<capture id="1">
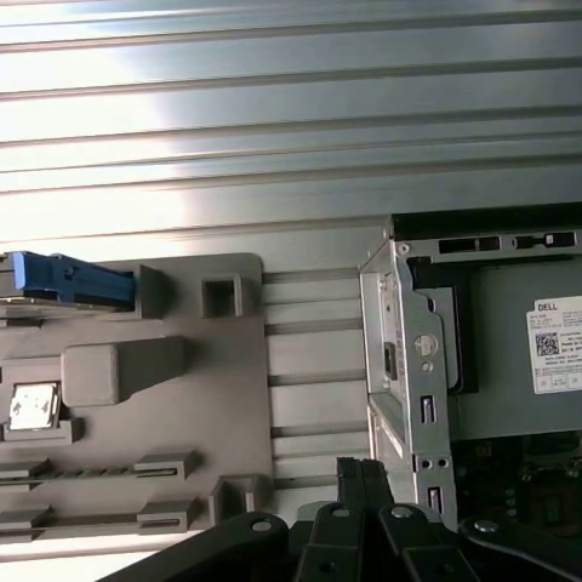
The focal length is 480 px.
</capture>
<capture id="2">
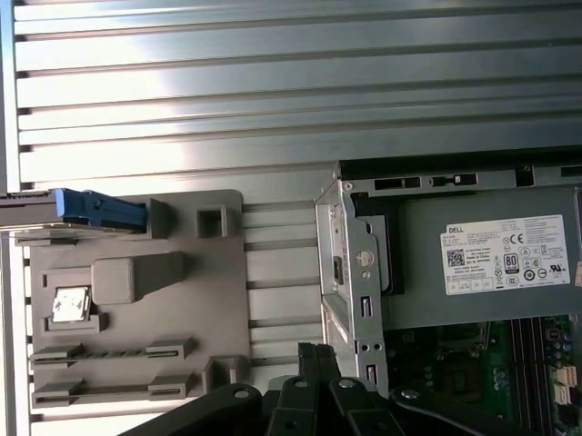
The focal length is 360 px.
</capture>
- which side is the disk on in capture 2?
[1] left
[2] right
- [1]
